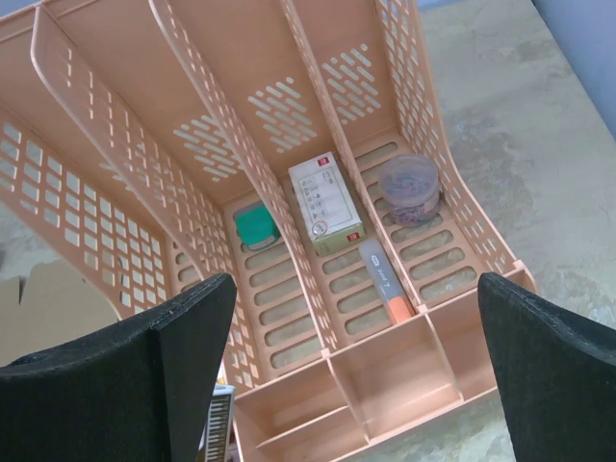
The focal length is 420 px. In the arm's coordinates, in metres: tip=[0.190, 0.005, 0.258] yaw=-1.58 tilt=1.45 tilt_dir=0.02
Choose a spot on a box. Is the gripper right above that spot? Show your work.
Box: at (335, 230)
Spot straight below the gripper: (422, 398)
Gap right in the picture ≈ -0.072 m
Gap up in the picture ≈ 0.159 m
Picture right, in the arm's axes = (cos(yaw), sin(yaw)) = (cos(-1.58), sin(-1.58)) = (-0.009, -1.000)
Picture up, in the arm's axes = (-sin(yaw), cos(yaw)) = (1.000, -0.009)
Move = gap right * picture right + gap up * picture up = -0.072 * (-0.009, -1.000) + 0.159 * (1.000, -0.009) = (0.160, 0.071) m
Target = tip + move = (0.190, 0.005) + (0.160, 0.071) = (0.350, 0.076) m
Length of the move = sqrt(0.160^2 + 0.071^2) = 0.175 m
Lined up (within 0.02 m)? 0.175 >= 0.02, so no
